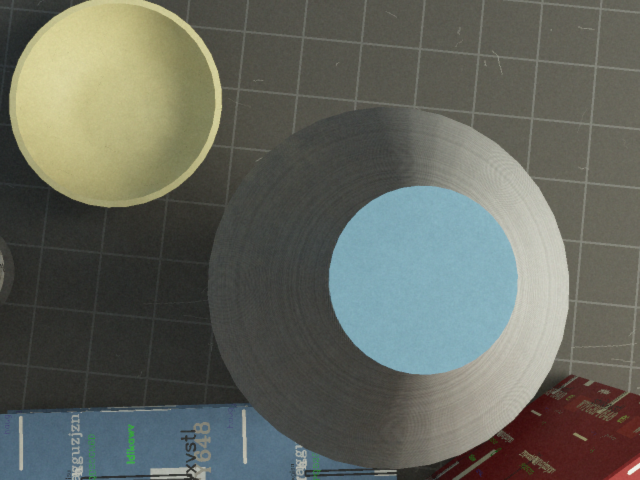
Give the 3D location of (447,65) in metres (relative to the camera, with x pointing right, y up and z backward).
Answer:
(0.064, 0.087, -0.465)

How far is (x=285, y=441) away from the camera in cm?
43.7

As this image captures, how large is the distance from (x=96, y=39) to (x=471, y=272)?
350 millimetres

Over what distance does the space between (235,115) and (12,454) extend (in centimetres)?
19.4

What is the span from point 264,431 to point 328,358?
26.6cm

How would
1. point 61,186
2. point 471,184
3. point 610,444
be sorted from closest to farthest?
point 471,184
point 610,444
point 61,186

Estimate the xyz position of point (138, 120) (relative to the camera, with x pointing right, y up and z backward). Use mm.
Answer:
(-90, 59, -459)

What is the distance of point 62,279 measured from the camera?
1.505ft

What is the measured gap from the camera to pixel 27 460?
1.434 feet

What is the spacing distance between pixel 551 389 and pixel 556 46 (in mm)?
170

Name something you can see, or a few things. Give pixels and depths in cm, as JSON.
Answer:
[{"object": "bottle", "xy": [388, 288], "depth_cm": 14.7}]

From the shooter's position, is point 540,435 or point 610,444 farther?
point 540,435

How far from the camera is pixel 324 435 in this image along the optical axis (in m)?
0.21

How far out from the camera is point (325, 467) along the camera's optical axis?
0.44 meters

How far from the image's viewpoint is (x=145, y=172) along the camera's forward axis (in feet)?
1.49

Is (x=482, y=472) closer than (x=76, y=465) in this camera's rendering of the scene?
Yes

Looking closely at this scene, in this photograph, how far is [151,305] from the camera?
458 millimetres

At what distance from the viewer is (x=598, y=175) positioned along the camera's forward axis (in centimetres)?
46.1
